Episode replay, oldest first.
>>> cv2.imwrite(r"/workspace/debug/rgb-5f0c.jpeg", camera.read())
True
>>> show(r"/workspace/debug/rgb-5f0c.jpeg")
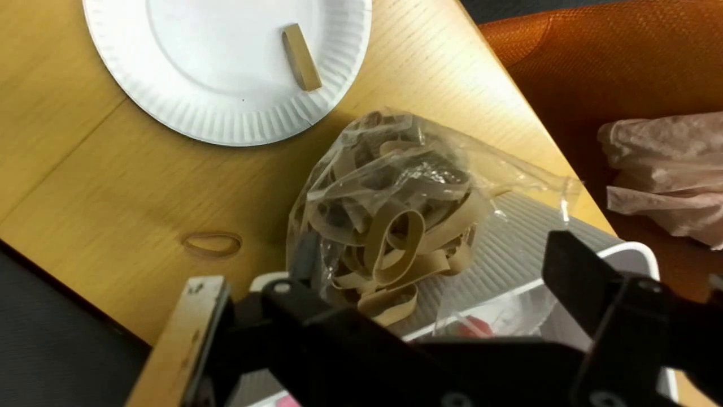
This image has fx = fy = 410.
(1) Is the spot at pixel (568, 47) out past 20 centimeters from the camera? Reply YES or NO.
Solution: YES
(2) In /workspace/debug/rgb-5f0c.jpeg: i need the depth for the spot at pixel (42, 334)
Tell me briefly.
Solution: Approximately 38.9 centimeters.
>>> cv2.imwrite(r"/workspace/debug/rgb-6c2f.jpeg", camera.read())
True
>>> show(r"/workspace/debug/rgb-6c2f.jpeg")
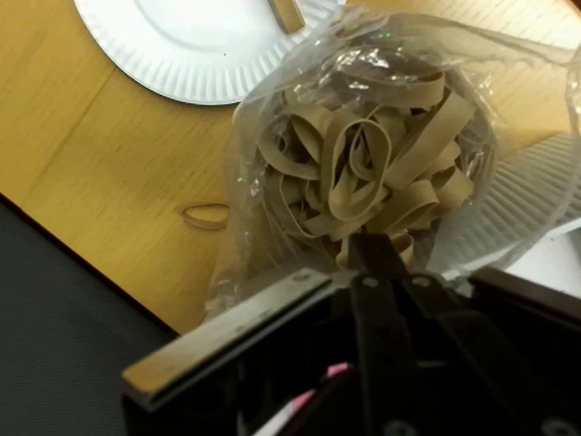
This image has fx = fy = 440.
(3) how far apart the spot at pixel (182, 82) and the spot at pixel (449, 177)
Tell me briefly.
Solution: Straight line: 24.4 centimeters.
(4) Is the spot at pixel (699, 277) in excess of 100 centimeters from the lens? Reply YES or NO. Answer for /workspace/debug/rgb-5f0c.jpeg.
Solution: NO
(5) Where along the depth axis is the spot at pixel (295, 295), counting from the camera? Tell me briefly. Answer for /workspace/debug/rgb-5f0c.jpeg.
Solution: Roughly 11.4 centimeters from the viewpoint.
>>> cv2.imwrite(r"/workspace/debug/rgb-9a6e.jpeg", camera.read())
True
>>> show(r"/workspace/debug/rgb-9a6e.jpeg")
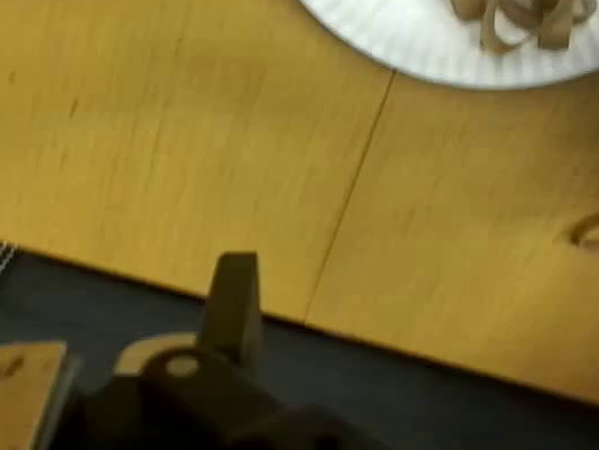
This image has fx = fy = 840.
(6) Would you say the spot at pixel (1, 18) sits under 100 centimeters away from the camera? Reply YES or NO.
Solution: YES
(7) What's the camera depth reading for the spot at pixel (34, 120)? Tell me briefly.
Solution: Depth: 45.0 centimeters.
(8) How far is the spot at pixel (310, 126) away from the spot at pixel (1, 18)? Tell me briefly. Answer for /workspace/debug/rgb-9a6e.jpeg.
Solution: Around 16.2 centimeters, point to point.
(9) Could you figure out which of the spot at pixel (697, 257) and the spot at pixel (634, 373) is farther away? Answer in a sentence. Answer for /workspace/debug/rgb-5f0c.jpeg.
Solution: The spot at pixel (697, 257) is more distant.
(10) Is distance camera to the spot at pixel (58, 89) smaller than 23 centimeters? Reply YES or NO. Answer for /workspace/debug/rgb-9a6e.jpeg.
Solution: NO
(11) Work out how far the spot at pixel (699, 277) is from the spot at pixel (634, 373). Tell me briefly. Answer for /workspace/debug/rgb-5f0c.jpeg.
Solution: Around 60.8 centimeters, point to point.
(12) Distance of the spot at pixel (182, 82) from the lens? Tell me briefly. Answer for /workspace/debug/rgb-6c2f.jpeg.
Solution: Looks like 37.5 centimeters.
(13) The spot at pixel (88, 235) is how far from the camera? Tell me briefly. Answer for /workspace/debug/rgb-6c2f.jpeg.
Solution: Close to 44.6 centimeters.
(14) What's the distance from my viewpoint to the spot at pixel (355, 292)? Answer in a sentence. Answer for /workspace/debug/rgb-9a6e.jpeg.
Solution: That's 49.2 centimeters.
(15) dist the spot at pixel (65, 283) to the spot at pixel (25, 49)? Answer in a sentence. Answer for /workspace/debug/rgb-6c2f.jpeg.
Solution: I'd say 22.3 centimeters.
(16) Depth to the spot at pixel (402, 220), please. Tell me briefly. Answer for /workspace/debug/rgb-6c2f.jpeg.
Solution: Depth: 23.3 centimeters.
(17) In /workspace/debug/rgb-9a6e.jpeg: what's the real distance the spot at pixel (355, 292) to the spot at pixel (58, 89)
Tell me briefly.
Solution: 19.9 centimeters or so.
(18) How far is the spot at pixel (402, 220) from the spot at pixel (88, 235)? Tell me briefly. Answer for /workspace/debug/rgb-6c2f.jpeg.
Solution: Best guess: 33.7 centimeters.
